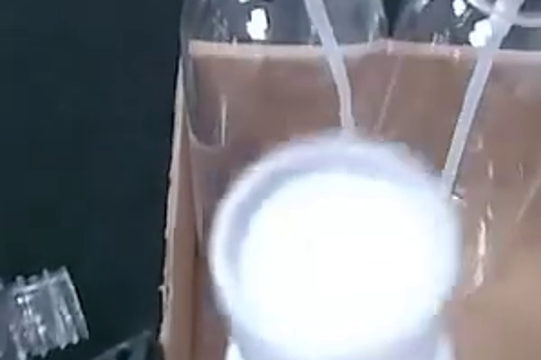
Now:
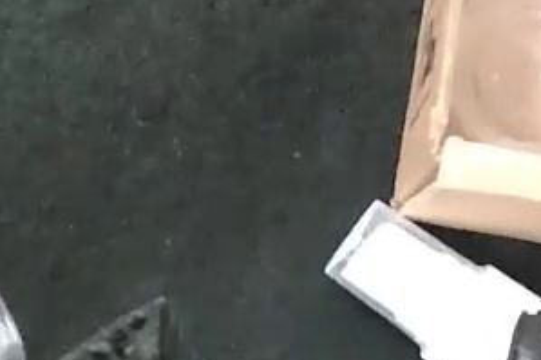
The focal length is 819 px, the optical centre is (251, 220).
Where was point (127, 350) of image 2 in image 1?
on the gripper
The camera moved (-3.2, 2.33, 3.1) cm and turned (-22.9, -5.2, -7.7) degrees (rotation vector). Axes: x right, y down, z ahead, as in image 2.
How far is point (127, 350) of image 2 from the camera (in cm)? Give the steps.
In image 1: it moves with the camera, so can't triangulate
Depth by eye ≈ 11.8 cm
